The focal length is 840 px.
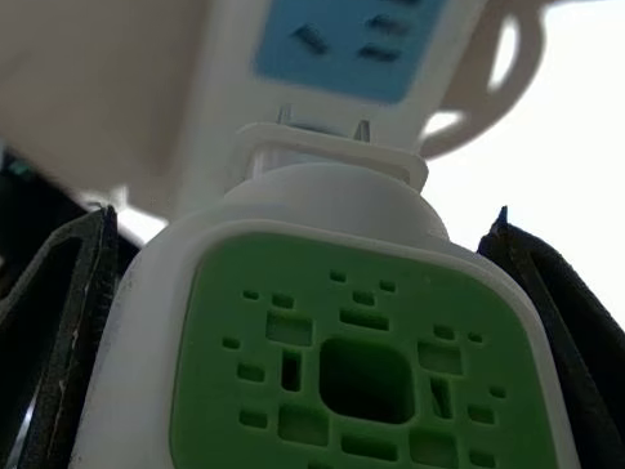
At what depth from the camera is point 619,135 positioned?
22.5 cm

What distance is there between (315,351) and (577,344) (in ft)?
0.123

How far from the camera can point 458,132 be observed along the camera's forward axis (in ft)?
0.722

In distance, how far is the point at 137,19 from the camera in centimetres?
19.4

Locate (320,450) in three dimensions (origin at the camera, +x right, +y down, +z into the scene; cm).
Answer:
(0.0, 1.9, 7.2)

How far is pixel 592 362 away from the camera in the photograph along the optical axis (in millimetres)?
99

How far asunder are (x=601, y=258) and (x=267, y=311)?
0.188 metres

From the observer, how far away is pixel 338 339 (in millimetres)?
81

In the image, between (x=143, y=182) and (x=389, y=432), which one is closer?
(x=389, y=432)

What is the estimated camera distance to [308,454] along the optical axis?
0.071 metres

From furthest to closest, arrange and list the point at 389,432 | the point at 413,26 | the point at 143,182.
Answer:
the point at 143,182, the point at 413,26, the point at 389,432

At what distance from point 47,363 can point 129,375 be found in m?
0.020

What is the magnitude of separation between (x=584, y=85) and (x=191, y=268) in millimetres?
158

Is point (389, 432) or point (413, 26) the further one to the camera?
point (413, 26)

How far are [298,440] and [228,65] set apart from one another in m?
0.113

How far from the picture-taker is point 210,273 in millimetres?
83

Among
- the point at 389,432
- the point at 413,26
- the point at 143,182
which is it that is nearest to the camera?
the point at 389,432

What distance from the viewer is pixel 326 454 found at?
0.072 meters

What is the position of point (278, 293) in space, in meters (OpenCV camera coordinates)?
(-0.004, 0.006, 0.084)

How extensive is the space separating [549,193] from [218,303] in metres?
0.170

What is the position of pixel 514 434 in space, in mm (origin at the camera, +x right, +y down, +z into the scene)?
(18, 18, 79)

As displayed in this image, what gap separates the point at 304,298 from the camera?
8.4 centimetres
